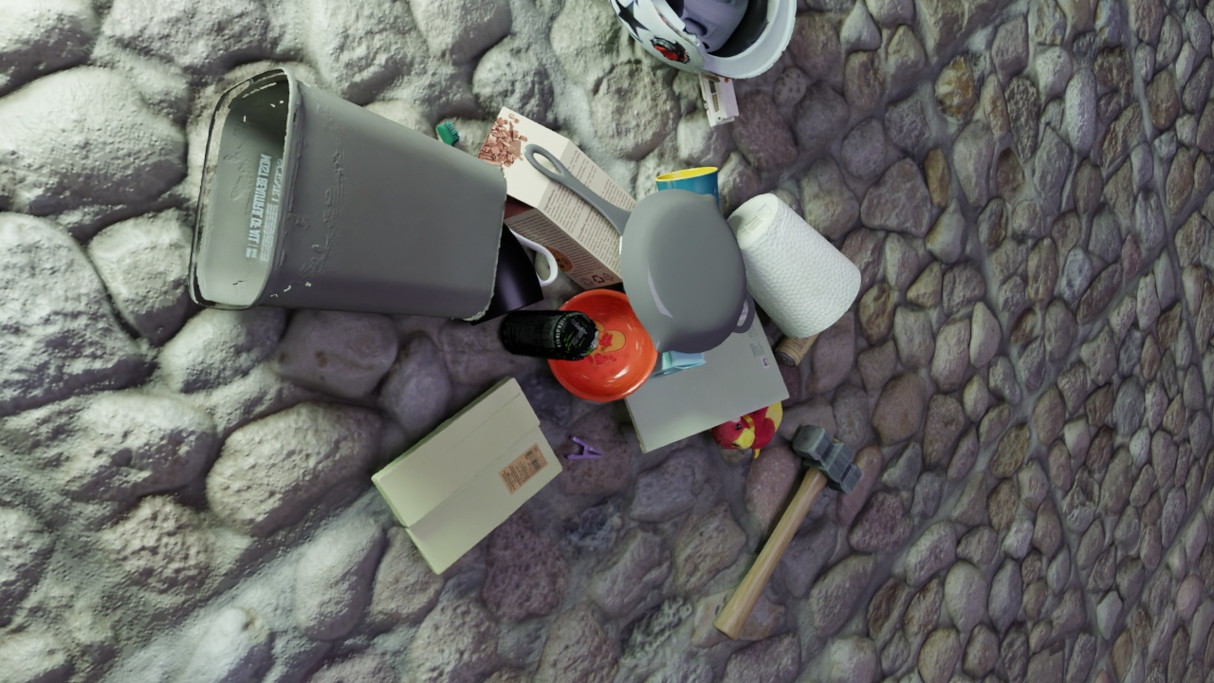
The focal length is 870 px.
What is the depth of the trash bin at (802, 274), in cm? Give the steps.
Edge pixels: (732, 212), (839, 319)
Actual size parallel to the image plane: about 20.0 cm
Size in the image = sqrt((839 - 732)^2 + (319 - 212)^2) = 151 px
Depth = focal length * actual size / size in the image = 870 * 20.0 / 151 = 115.2 cm
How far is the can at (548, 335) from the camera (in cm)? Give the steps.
Edge pixels: (498, 335), (598, 335)
Actual size parallel to the image plane: about 10.8 cm
Size in the image = 598 - 498 = 100 px
Depth = focal length * actual size / size in the image = 870 * 10.8 / 100 = 94.0 cm
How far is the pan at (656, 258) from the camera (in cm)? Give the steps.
Edge pixels: (537, 144), (678, 352)
Actual size parallel to the image plane: about 28.1 cm
Size in the image = sqrt((678 - 537)^2 + (352 - 144)^2) = 251 px
Depth = focal length * actual size / size in the image = 870 * 28.1 / 251 = 97.4 cm
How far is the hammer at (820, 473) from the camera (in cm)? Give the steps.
Edge pixels: (822, 427), (732, 640)
Actual size parallel to the image plane: about 32.9 cm
Size in the image = sqrt((822 - 732)^2 + (640 - 427)^2) = 231 px
Depth = focal length * actual size / size in the image = 870 * 32.9 / 231 = 123.9 cm
